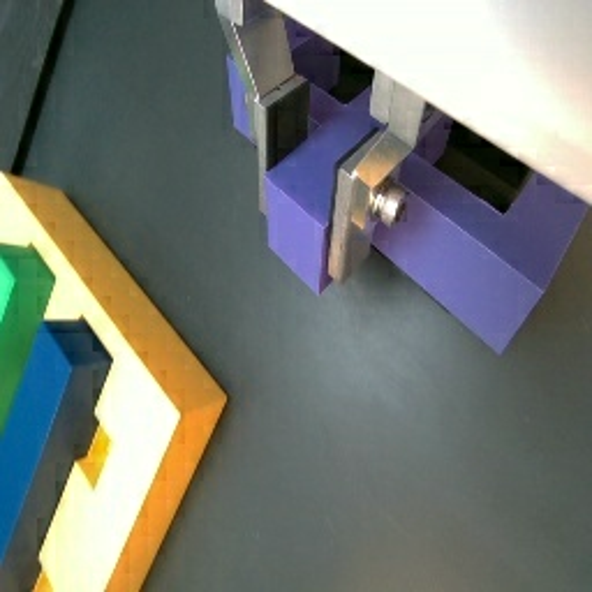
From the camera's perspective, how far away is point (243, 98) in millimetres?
196

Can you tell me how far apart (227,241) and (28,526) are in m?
0.200

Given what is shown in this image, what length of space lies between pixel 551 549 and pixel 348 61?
23.0 centimetres

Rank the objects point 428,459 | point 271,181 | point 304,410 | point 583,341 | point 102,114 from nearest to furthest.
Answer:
point 271,181 < point 583,341 < point 428,459 < point 304,410 < point 102,114

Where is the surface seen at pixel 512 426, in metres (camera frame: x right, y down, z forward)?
(0.118, 0.051, 0.190)

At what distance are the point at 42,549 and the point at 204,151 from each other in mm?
252

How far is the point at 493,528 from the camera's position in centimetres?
19.2

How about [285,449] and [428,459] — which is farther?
[285,449]

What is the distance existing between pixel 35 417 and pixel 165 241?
4.98 inches

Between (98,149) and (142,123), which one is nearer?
(142,123)

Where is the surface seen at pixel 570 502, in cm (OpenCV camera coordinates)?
(14.0, 7.7, 17.9)

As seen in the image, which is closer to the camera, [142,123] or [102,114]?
[142,123]

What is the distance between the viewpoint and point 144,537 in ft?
0.825

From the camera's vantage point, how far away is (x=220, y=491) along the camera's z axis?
264 millimetres

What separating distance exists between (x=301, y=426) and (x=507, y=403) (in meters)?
0.120

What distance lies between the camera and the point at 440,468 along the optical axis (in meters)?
0.204

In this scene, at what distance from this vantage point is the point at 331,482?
0.230 metres

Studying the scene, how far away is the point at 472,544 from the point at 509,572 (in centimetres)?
1.9

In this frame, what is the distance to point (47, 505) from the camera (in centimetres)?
25.0

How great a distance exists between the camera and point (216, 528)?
0.265 metres

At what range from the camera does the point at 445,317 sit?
0.205 metres

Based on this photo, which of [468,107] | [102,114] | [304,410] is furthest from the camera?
[102,114]

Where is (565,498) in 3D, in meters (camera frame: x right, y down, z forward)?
(0.139, 0.075, 0.180)
